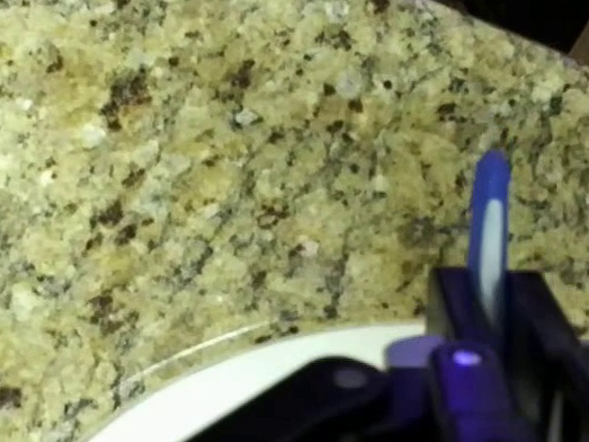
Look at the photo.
Is the spot at pixel (443, 432) further back in the scene than the spot at pixel (25, 141)?
[A] No
[B] Yes
Answer:
A
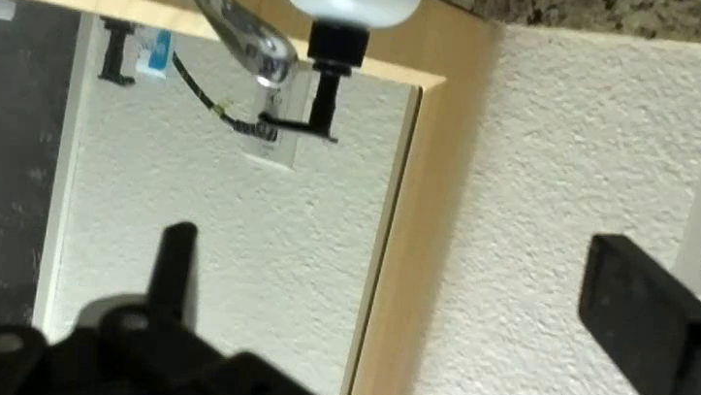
Is the spot at pixel (342, 29) further back in the scene than the spot at pixel (69, 102)?
[A] Yes
[B] No
Answer:
B
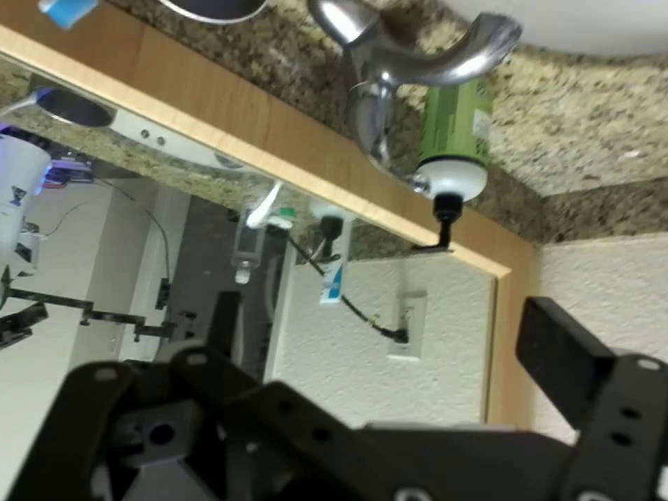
Is the spot at pixel (235, 107) further back in the scene than the spot at pixel (420, 440)?
[A] No
[B] Yes
Answer:
B
